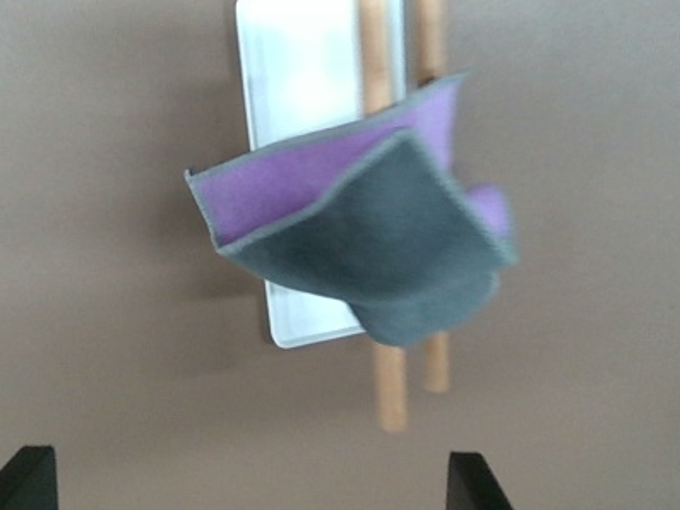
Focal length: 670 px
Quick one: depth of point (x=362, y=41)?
420 mm
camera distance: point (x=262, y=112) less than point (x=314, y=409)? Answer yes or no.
yes
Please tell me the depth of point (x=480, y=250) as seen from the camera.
241 mm
